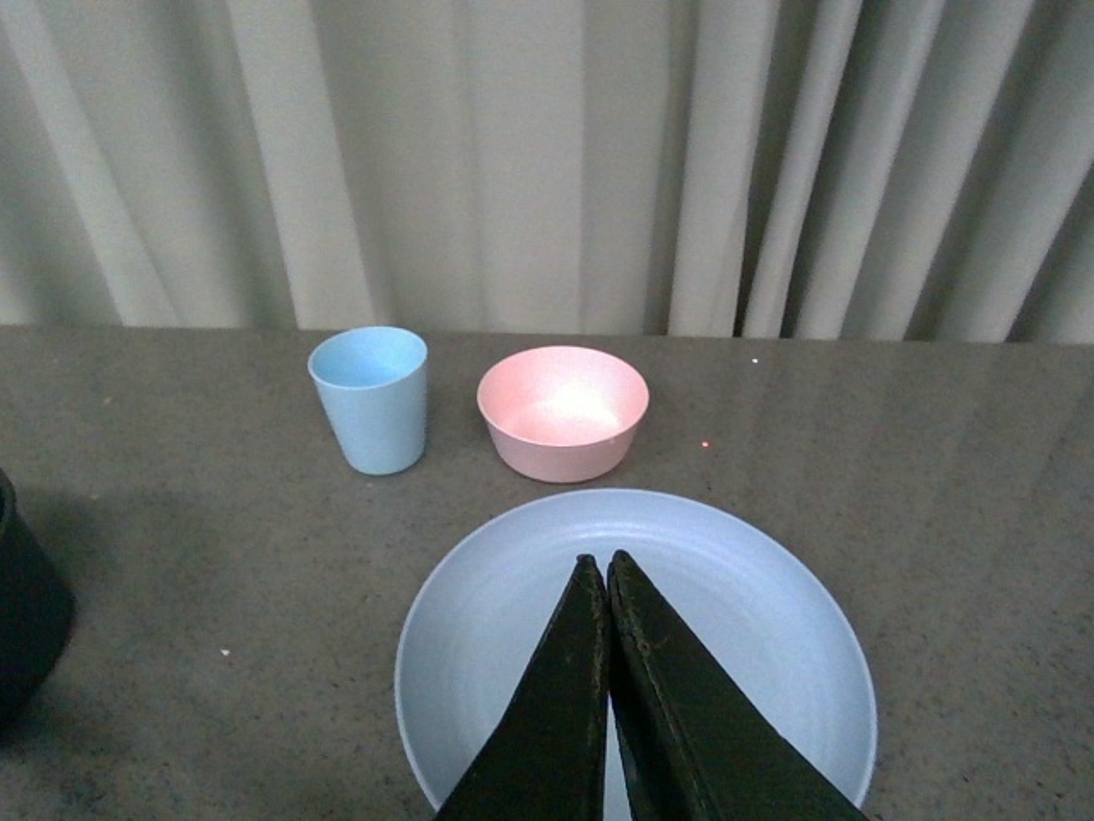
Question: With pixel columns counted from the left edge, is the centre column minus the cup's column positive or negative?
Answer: positive

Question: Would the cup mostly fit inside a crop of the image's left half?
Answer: yes

